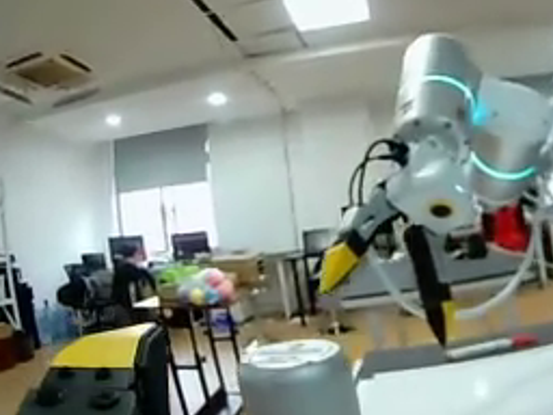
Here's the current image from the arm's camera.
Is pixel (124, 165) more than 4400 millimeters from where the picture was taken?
Yes
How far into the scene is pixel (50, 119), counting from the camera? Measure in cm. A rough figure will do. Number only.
476
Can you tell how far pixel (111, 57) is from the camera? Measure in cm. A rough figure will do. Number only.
375
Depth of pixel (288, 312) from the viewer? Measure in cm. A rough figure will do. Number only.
508
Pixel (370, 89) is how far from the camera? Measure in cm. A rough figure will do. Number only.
495
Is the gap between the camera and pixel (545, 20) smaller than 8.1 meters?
Yes
